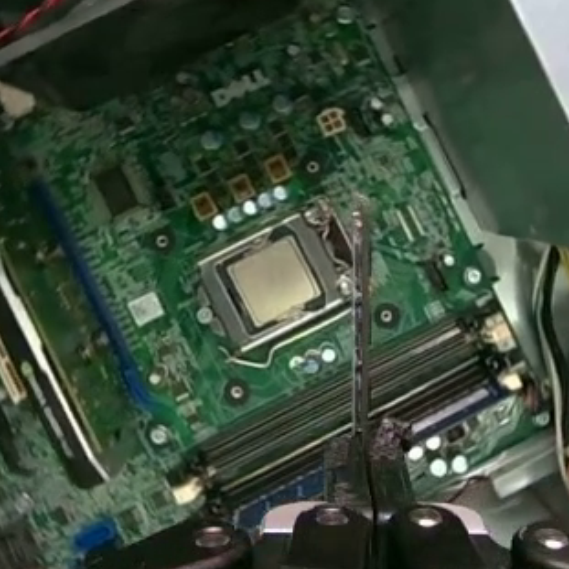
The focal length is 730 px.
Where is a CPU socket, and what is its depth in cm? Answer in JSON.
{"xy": [271, 284], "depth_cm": 32.1}
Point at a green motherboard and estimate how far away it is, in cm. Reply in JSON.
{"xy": [112, 279], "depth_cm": 32.3}
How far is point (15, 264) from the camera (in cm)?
25.4
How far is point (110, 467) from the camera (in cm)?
26.1
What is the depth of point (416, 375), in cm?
32.4
